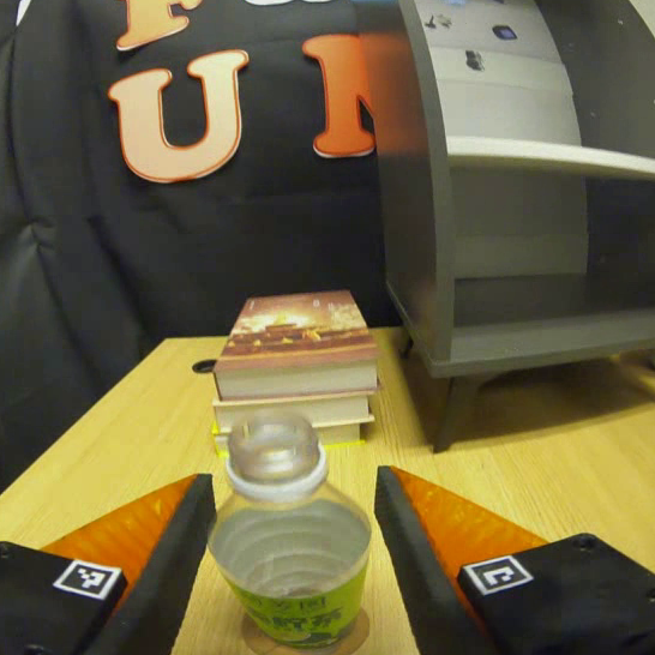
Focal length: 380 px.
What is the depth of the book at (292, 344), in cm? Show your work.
Physical size: about 17.3 cm
Opposite edges: (222, 350), (373, 339)
Size in pixels = sqrt((373 - 222)^2 + (350 - 339)^2) = 151 px
Depth = focal length * physical size / size in pixels = 380 * 17.3 / 151 = 43.5 cm
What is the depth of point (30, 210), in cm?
70.9
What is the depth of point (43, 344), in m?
0.73
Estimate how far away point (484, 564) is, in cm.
6.4
